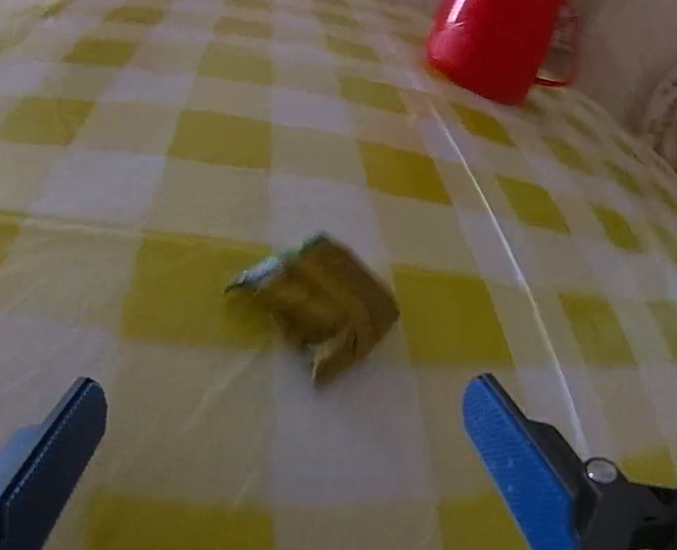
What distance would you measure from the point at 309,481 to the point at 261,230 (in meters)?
0.111

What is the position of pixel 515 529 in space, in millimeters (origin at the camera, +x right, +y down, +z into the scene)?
(69, 95, 133)

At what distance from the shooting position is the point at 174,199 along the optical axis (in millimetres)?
189

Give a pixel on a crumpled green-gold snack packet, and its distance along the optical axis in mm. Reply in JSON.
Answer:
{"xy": [319, 306], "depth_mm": 150}

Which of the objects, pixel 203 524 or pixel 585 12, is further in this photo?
pixel 585 12

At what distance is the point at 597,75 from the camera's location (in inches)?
39.93

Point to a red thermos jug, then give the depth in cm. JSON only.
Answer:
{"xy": [504, 1], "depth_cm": 36.8}

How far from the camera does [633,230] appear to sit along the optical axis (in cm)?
34.6

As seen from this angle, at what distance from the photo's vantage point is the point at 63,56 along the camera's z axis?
254 mm

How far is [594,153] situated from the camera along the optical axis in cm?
45.0

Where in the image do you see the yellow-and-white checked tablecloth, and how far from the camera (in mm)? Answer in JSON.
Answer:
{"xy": [216, 134], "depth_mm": 234}

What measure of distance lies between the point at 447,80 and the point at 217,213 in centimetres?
35.1

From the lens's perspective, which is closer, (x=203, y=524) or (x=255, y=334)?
(x=203, y=524)

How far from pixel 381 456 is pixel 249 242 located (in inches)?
4.10

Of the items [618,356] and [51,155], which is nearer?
[51,155]

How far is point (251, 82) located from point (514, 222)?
0.209 meters

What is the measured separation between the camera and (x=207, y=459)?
0.396 feet

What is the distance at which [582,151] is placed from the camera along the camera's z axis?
0.435 meters

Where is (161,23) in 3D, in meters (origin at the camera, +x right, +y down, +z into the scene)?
(-0.161, -0.238, 0.336)

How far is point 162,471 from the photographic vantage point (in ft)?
0.371
